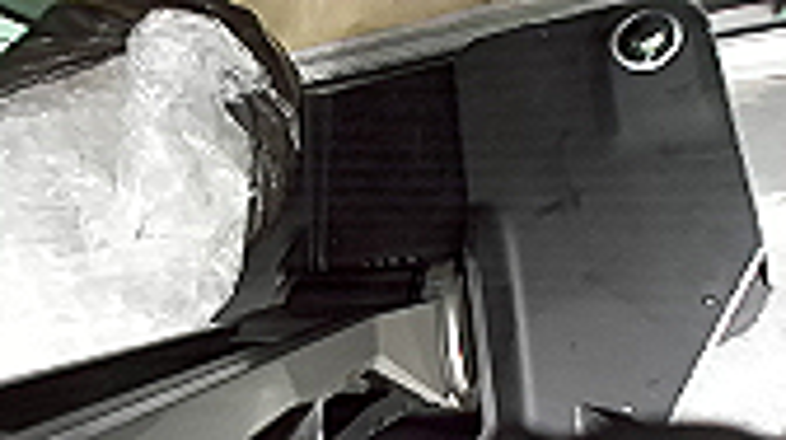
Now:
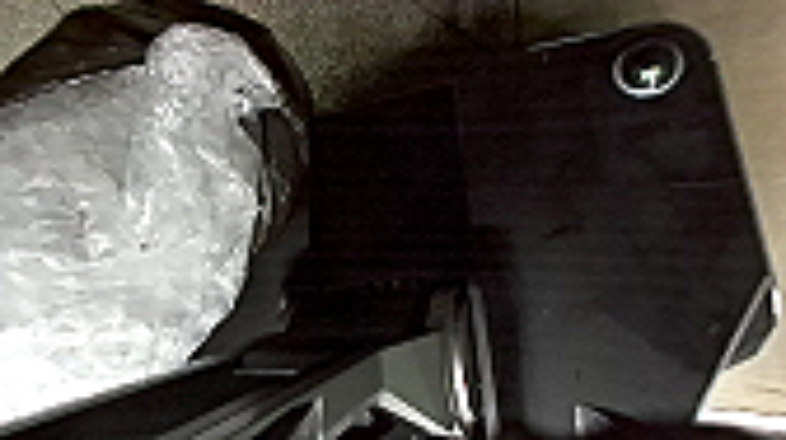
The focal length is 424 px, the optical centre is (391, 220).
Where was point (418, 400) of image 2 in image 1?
[413, 366]
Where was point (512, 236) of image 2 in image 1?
[508, 210]
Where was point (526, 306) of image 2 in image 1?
[522, 280]
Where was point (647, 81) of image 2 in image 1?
[644, 53]
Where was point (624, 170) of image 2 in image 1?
[621, 144]
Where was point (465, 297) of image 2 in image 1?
[461, 268]
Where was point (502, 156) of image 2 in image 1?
[499, 131]
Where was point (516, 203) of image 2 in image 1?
[513, 178]
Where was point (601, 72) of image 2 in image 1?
[598, 45]
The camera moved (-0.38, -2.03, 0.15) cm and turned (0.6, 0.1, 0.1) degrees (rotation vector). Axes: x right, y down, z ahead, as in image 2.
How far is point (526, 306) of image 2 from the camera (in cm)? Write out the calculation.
Same point in image 1: (522, 280)
Lens distortion: small
Without the rotation = (522, 280) rotated by (-0.6, -0.1, -0.1) degrees = (521, 284)
Parallax in y = 284 - 306 = -22 px
Pixels from centre = 284 - 220 = 64 px
Depth = (focal length × move down - pixels from centre × move ahead) / parallax = (424 × (-2.03) - 64 × 0.15) / (-22) = (-860.72 - 9.6) / (-22) = -870.32 / (-22) = 39.6 cm
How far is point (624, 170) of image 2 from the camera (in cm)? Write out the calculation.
Same point in image 1: (621, 144)
Lens distortion: small
Without the rotation = (621, 144) rotated by (-0.6, -0.1, -0.1) degrees = (619, 148)
Parallax in y = 148 - 170 = -22 px
Pixels from centre = 148 - 220 = -72 px
Depth = (focal length × move down - pixels from centre × move ahead) / parallax = (424 × (-2.03) - (-72) × 0.15) / (-22) = (-860.72 - (-10.8)) / (-22) = -849.92 / (-22) = 38.6 cm
